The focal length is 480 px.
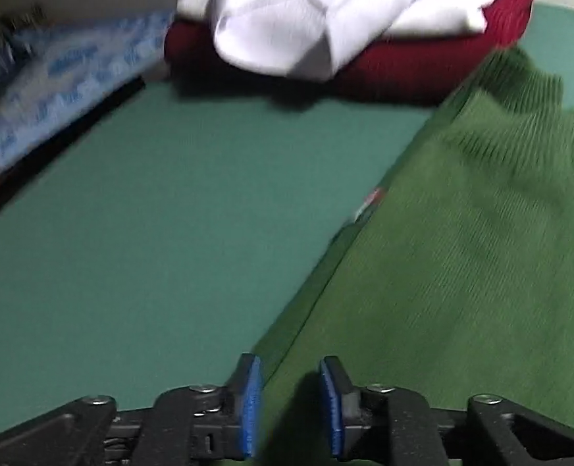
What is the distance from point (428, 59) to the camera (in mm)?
280

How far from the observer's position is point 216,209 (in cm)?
27.6

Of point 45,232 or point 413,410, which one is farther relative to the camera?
point 45,232

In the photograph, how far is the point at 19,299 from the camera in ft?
0.857

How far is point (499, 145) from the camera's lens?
0.239 meters

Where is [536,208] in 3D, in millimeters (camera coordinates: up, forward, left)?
(12, 208, -116)

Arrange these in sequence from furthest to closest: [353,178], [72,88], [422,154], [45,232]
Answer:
[72,88], [45,232], [353,178], [422,154]

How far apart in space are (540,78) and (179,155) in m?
0.239

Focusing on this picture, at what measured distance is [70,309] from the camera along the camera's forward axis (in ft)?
0.805

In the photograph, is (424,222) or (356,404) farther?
(424,222)

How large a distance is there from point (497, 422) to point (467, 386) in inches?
3.33

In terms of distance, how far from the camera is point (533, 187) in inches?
8.53

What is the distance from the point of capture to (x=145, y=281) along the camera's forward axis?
248mm

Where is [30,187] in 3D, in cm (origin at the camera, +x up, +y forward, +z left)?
(3.8, 35.6, 20.6)

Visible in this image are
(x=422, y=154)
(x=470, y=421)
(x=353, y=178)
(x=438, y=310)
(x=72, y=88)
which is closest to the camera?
(x=470, y=421)

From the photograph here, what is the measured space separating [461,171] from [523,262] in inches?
2.40

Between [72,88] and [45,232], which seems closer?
[45,232]

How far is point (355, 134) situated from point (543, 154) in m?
0.116

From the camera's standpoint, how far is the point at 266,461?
140mm

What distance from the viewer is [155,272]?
0.824 feet

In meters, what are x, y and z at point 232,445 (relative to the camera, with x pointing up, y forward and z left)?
(-0.042, 0.092, 0.011)

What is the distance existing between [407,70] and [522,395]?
21.0 centimetres

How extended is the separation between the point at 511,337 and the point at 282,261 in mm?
113
